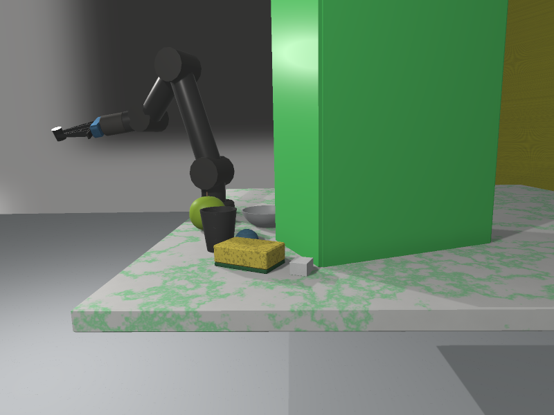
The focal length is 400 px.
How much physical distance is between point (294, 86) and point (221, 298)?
0.360m

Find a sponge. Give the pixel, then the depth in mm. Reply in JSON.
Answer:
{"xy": [249, 254], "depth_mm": 602}

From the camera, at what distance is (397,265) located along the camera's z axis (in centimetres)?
62.4

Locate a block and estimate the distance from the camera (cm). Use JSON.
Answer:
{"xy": [301, 266], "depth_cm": 58.1}

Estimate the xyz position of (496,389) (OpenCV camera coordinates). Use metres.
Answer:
(0.821, 0.683, 1.496)

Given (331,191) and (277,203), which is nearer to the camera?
(331,191)

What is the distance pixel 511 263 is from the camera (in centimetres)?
62.0

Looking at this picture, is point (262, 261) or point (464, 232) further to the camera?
point (464, 232)

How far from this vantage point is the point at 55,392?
1.531m

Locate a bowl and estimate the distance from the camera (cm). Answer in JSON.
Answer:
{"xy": [260, 218], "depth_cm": 87.7}

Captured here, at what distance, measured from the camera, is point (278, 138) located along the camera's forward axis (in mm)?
738

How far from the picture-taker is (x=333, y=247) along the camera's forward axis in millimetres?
622

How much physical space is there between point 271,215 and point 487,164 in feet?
1.406

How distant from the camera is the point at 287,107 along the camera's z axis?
2.263 ft

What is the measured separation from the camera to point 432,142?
66.0 cm

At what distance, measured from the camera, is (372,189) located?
631 mm

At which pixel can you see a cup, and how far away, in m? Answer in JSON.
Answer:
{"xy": [218, 225], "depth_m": 0.696}

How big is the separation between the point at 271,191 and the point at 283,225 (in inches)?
31.95

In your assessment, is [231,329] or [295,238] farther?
[295,238]

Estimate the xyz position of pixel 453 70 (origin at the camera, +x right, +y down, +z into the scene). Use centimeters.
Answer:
(28.8, -22.3, 65.3)

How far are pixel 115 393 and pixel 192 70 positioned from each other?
1.230 m
